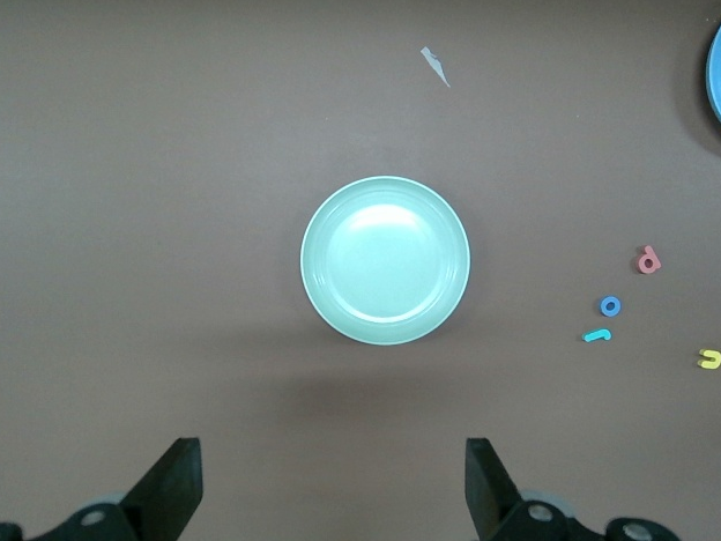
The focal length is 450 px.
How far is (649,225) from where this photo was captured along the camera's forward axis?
548 millimetres

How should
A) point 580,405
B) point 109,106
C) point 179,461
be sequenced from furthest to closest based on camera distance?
point 580,405, point 109,106, point 179,461

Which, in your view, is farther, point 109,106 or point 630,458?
point 630,458

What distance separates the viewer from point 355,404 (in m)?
0.562

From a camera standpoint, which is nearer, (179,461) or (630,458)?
(179,461)

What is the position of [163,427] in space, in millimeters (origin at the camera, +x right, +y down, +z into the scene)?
(-250, 199, 563)

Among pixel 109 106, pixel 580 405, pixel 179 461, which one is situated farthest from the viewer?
pixel 580 405

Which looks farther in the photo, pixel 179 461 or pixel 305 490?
pixel 305 490

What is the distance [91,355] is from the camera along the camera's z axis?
555 mm

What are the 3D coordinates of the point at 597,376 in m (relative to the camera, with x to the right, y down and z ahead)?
(0.302, 0.135, 0.563)

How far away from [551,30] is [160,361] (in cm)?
62.0

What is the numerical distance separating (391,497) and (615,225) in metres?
0.445

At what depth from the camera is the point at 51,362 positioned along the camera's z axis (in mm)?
555

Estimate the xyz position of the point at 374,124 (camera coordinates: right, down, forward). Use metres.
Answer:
(0.017, -0.174, 0.535)

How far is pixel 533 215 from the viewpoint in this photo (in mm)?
545

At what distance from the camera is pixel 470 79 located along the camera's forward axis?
20.92 inches

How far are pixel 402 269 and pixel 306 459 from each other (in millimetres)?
272

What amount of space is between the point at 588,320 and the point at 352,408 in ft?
1.038

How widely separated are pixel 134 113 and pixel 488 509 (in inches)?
22.37

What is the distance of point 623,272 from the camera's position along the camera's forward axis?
0.552m

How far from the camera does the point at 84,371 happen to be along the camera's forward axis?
21.91 inches

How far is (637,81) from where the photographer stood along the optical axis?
0.533 meters

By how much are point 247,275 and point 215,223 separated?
0.074m
